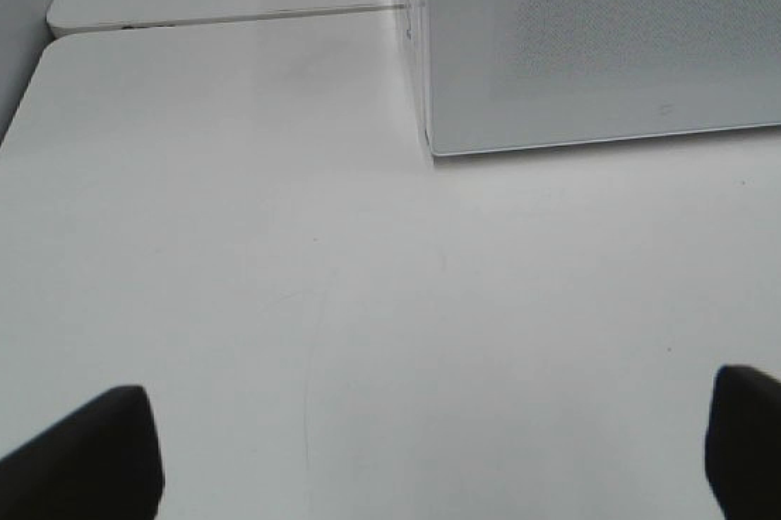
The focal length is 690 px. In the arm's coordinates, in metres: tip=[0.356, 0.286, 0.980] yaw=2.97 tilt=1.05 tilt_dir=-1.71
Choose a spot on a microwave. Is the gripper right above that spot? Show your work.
Microwave: at (651, 54)
Where the gripper would land: below the picture
Error right in the picture ≈ 0.148 m
Error up in the picture ≈ 0.380 m
Picture right, in the arm's axes = (cos(yaw), sin(yaw)) = (cos(2.97), sin(2.97)) = (-0.985, 0.171)
Picture up, in the arm's axes = (-sin(yaw), cos(yaw)) = (-0.171, -0.985)
Move = error right * picture right + error up * picture up = 0.148 * (-0.985, 0.171) + 0.380 * (-0.171, -0.985) = (-0.211, -0.349) m
Target = tip + move = (0.356, 0.286) + (-0.211, -0.349) = (0.145, -0.063) m
Distance to move = sqrt((-0.211)^2 + (-0.349)^2) = 0.408 m
Lined up (within 0.02 m)? 0.408 >= 0.02, so no
